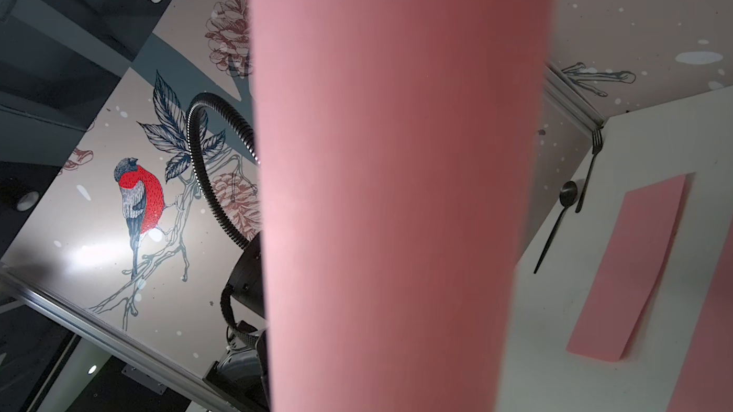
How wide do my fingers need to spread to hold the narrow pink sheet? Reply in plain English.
9.5 cm, roughly.

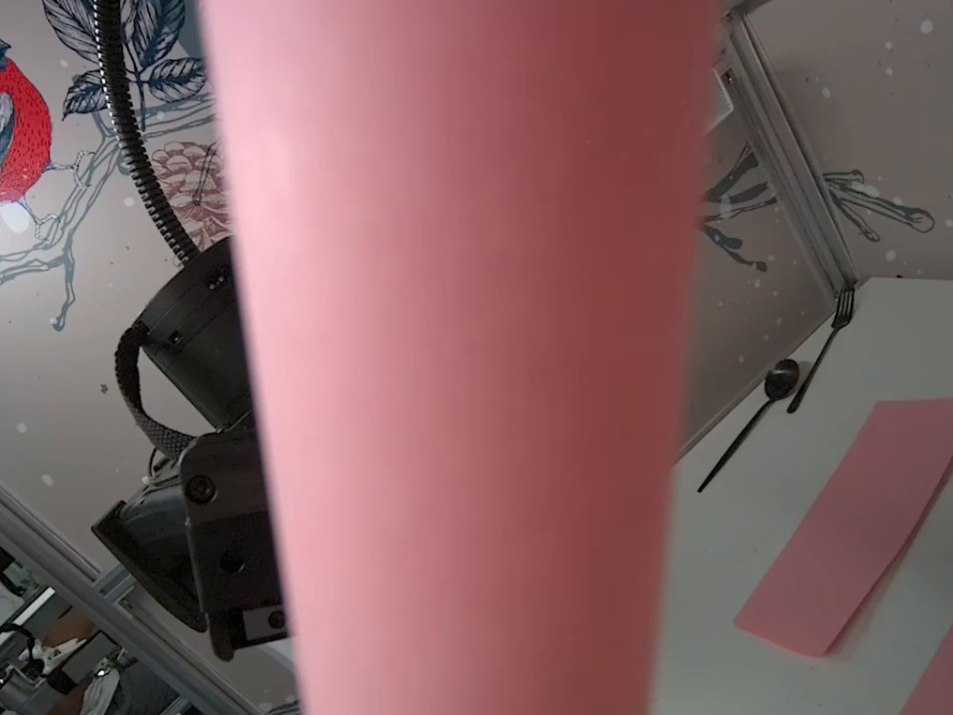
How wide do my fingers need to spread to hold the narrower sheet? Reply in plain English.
9.6 cm, roughly.

